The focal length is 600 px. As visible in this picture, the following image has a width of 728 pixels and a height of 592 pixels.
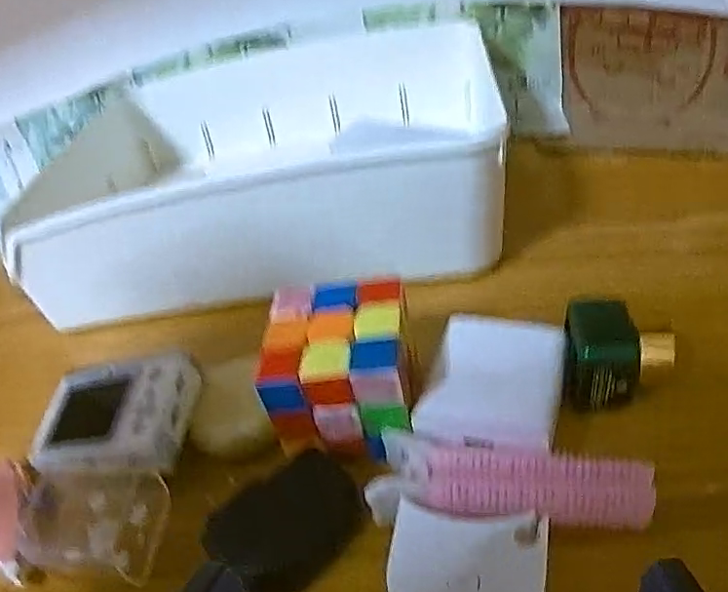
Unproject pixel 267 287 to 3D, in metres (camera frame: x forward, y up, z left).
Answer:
(0.335, 0.006, 0.054)

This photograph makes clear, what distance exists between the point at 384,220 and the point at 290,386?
11.4 centimetres

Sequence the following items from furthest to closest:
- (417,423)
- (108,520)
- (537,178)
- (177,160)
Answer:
(177,160), (537,178), (108,520), (417,423)

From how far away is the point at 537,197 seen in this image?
0.379 metres

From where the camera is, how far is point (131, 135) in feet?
1.637

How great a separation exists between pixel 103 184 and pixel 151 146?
0.274 ft

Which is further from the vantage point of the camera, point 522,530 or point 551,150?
point 551,150

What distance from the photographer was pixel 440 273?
321 millimetres

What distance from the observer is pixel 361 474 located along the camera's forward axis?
238mm

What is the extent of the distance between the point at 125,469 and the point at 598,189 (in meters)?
0.327

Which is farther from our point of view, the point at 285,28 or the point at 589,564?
the point at 285,28

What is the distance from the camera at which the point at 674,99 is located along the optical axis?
1.498 ft

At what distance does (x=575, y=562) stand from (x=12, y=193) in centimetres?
65.4

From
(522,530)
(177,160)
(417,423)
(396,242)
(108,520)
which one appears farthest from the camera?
(177,160)

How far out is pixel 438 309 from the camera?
309mm

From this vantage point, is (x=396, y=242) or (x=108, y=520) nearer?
(x=108, y=520)

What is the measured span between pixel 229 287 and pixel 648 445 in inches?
9.15

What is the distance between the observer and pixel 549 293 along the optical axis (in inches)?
11.96

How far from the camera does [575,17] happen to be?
43.1cm

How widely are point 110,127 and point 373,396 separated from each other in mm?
384

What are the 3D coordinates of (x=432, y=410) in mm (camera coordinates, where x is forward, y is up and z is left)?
(220, -42, -25)

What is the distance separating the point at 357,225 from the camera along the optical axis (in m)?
0.302

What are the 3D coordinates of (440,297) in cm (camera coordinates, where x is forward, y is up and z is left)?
(31.7, -0.1, -4.0)
